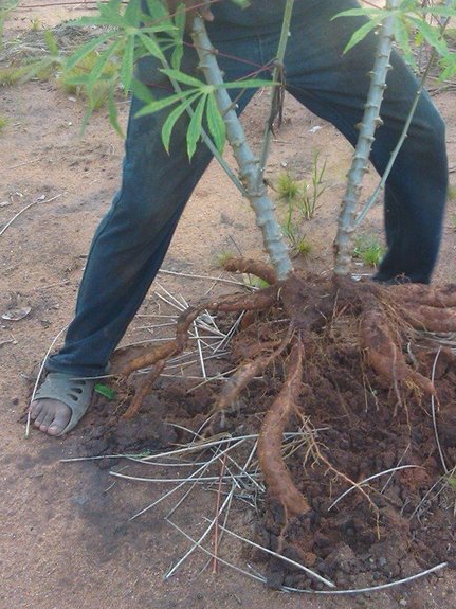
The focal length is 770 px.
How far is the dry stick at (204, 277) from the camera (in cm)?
283.2
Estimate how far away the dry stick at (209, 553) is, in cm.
179.4
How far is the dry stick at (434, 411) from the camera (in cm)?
197.7
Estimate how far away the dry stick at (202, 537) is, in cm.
184.8
